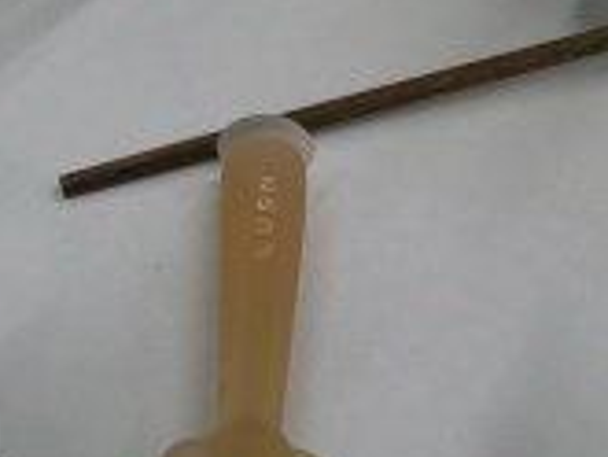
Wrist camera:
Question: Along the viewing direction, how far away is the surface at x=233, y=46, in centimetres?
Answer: 21.3 cm

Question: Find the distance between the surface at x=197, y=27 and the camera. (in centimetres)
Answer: 21.7 cm

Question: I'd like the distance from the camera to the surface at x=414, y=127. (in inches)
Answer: 7.8 in

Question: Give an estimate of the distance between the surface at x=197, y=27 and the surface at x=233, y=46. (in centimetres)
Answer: 1.2 cm

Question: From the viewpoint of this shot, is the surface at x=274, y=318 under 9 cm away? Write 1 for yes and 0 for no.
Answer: 0

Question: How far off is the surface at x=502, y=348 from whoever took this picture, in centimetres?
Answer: 15.7 cm

